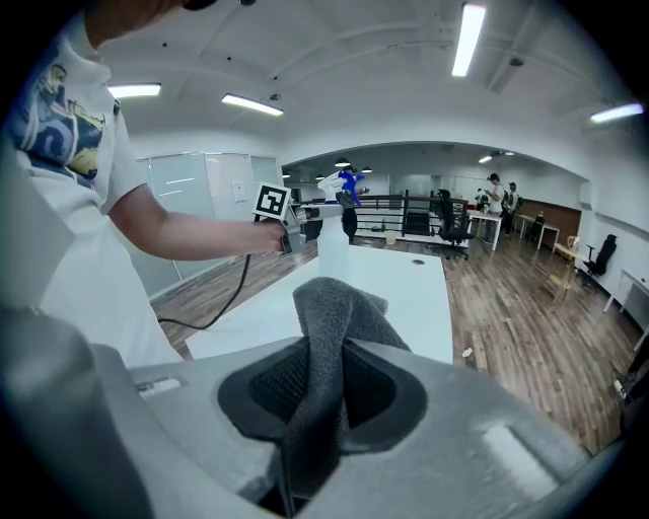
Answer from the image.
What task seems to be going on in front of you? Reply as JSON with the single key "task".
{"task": "wiping down a white table using a spray bottle and a grey cloth"}
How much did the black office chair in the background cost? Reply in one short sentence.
I can't tell its price from a photo.
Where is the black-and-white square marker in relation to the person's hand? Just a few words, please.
Just above the hand
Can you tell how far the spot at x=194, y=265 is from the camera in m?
2.39
